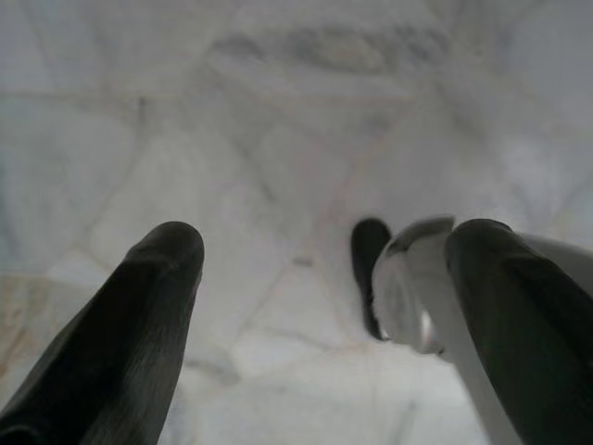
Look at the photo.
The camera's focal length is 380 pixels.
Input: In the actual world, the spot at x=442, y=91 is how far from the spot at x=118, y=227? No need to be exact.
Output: Approximately 54 centimetres.
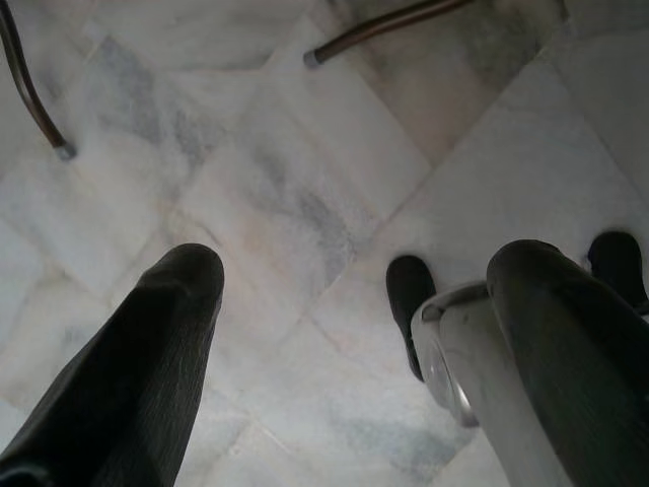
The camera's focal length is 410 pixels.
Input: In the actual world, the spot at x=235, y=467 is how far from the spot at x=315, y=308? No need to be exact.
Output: Approximately 28 centimetres.
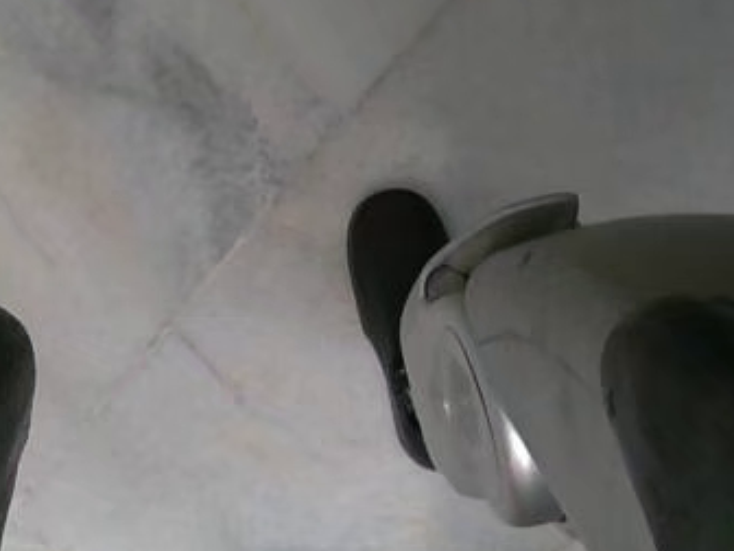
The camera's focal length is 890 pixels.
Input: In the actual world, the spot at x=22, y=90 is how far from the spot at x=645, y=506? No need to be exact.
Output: Approximately 53 centimetres.
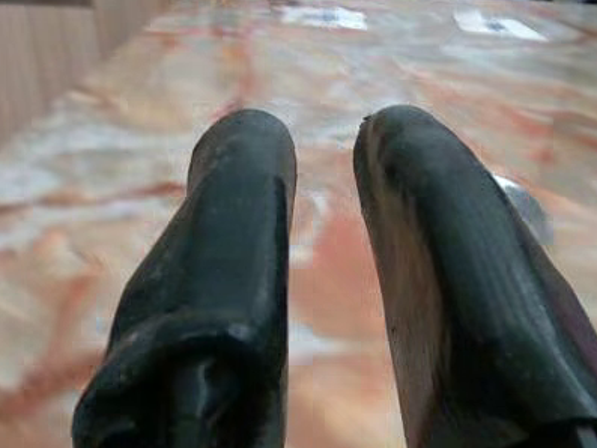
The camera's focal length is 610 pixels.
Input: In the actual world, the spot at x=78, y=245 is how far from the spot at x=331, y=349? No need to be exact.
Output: Approximately 14 centimetres.
